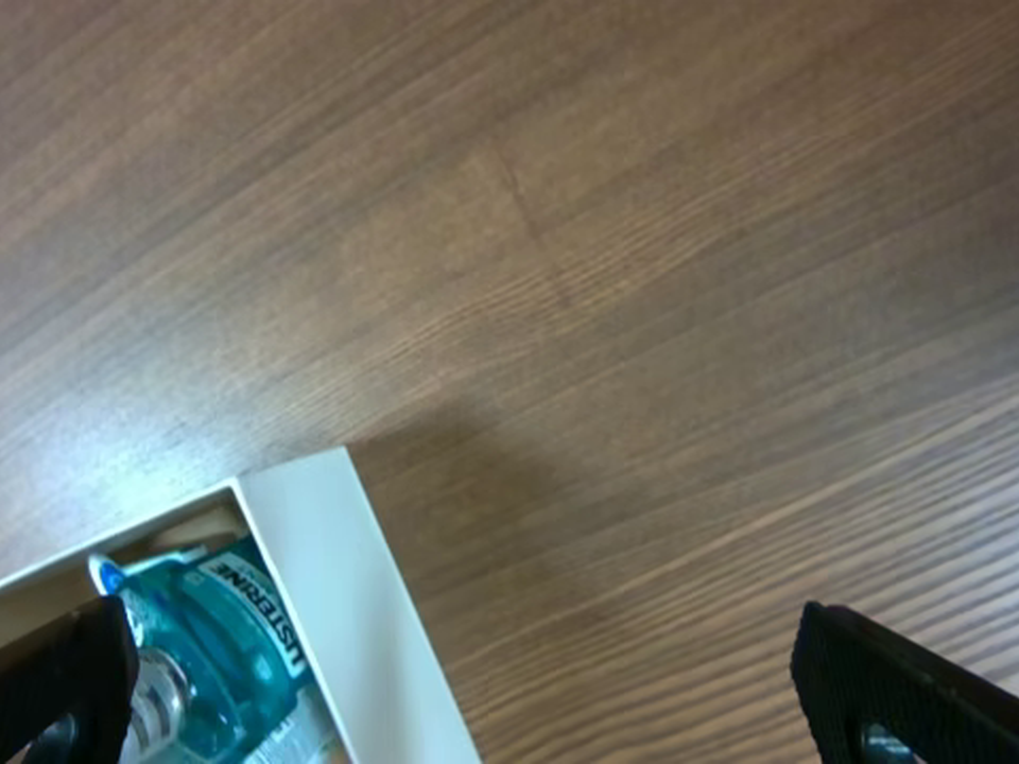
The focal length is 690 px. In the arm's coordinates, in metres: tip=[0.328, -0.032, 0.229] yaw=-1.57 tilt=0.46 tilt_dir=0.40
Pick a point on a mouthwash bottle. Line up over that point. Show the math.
Mouthwash bottle: at (226, 703)
Going straight down, the gripper lands at: (578, 448)
Error right in the picture ≈ -0.110 m
Error up in the picture ≈ -0.076 m
Picture right, in the arm's axes = (cos(yaw), sin(yaw)) = (cos(-1.57), sin(-1.57)) = (0.001, -1.000)
Picture up, in the arm's axes = (-sin(yaw), cos(yaw)) = (1.000, 0.001)
Move = error right * picture right + error up * picture up = -0.110 * (0.001, -1.000) + (-0.076) * (1.000, 0.001) = (-0.076, 0.110) m
New position = tip + move = (0.328, -0.032) + (-0.076, 0.110) = (0.252, 0.078) m
Distance to move = sqrt((-0.076)^2 + 0.110^2) = 0.134 m
Lined up before the move (within 0.02 m)? 0.134 >= 0.02, so no
